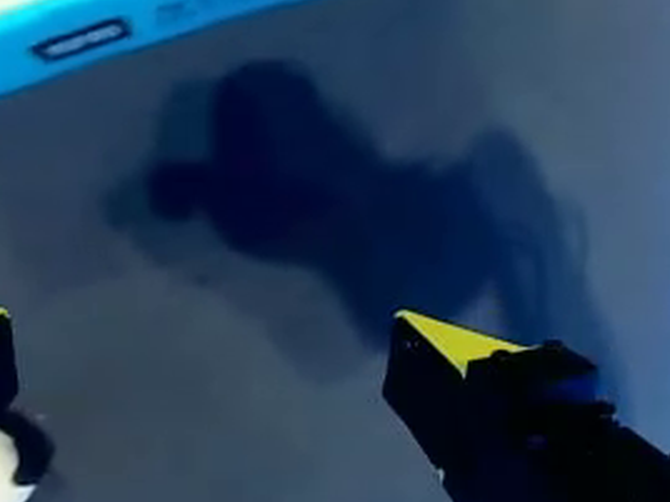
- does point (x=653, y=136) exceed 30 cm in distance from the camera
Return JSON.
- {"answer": true}
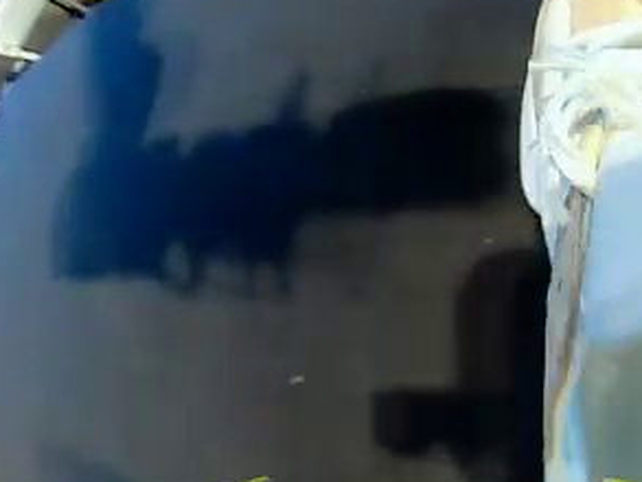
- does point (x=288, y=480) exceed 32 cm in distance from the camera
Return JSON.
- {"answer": false}
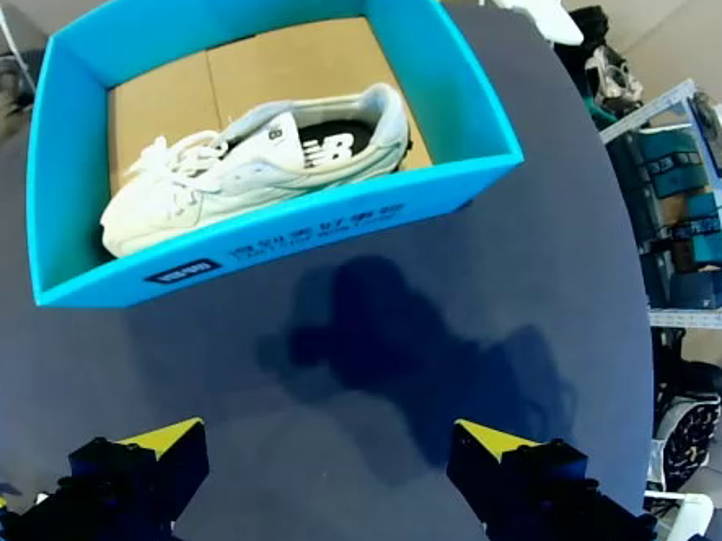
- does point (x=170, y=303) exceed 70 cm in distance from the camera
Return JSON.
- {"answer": false}
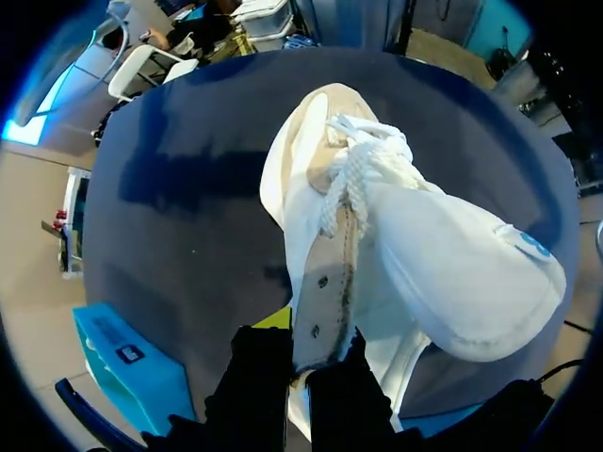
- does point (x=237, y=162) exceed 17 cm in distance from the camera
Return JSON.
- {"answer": true}
